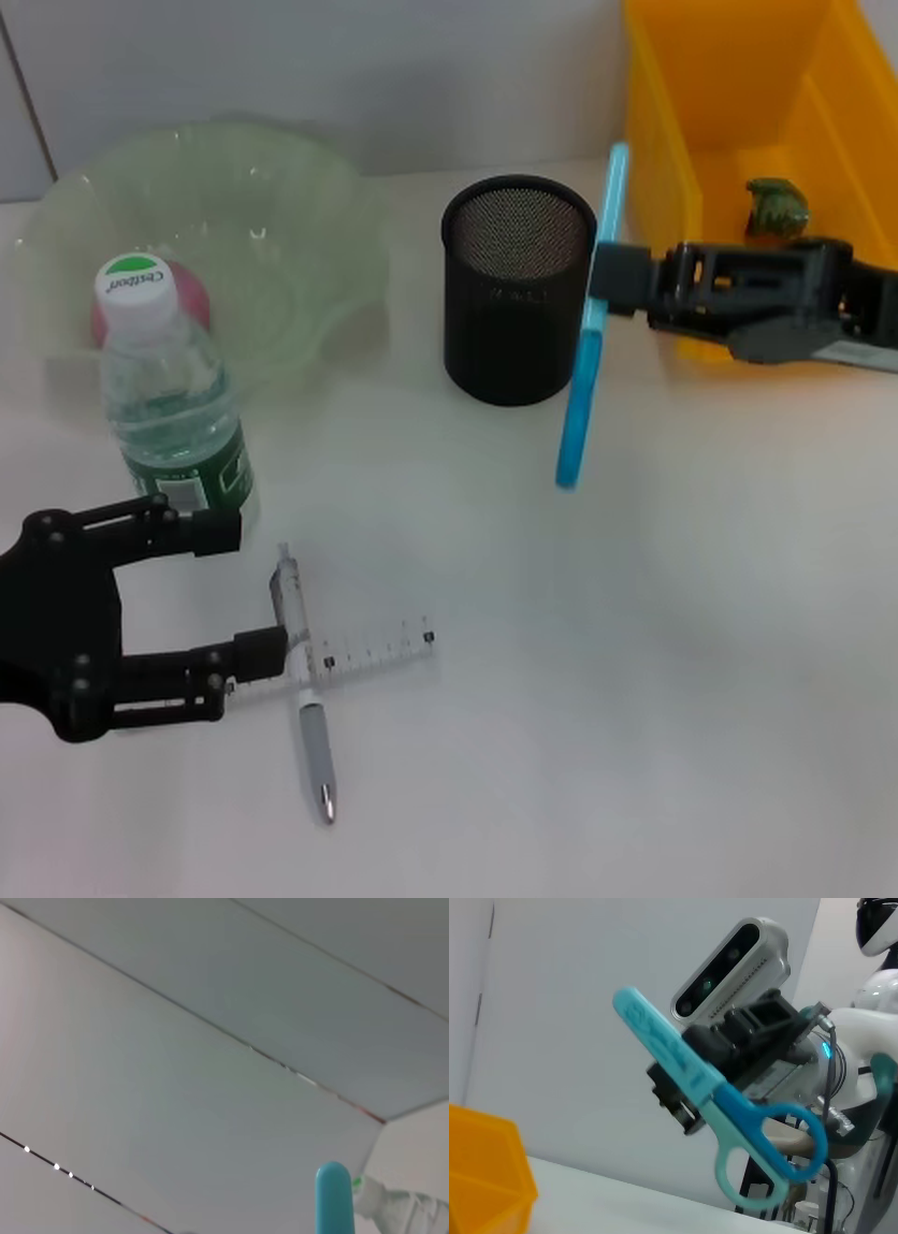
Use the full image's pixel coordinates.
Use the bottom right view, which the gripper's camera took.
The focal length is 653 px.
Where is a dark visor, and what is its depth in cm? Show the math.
Location: (876, 913)
Endpoints: (862, 899), (887, 919)
Size in the image = sqrt((887 - 862)^2 + (919 - 899)^2) = 32 px
True size: about 10.1 cm
Depth = focal length * true size / size in the image = 653 * 10.1 / 32 = 206.1 cm
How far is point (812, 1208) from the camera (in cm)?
209.2
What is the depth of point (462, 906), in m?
0.779
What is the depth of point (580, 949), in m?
0.848
